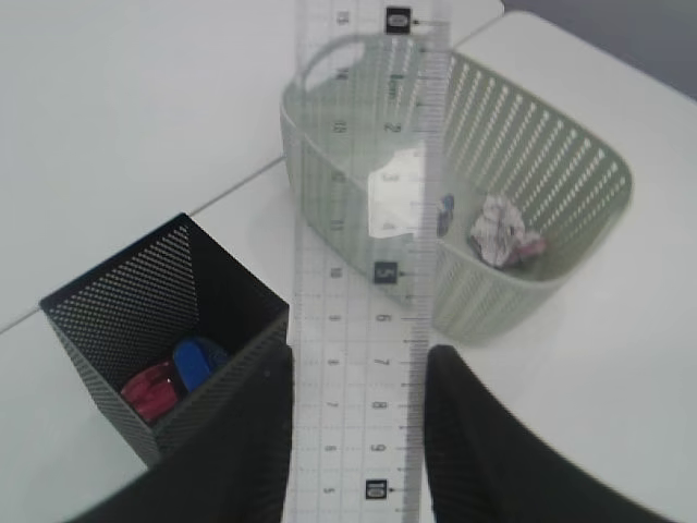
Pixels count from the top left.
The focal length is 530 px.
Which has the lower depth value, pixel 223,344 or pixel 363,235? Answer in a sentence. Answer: Pixel 363,235 sits closer.
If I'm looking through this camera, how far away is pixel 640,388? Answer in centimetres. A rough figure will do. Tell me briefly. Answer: Around 36 centimetres.
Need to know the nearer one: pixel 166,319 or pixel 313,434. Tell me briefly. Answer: Pixel 313,434.
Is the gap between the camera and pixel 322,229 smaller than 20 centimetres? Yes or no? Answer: Yes
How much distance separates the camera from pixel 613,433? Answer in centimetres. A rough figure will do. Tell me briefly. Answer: Somewhere near 33 centimetres.
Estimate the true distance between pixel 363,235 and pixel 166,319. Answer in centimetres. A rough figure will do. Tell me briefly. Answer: Close to 21 centimetres.
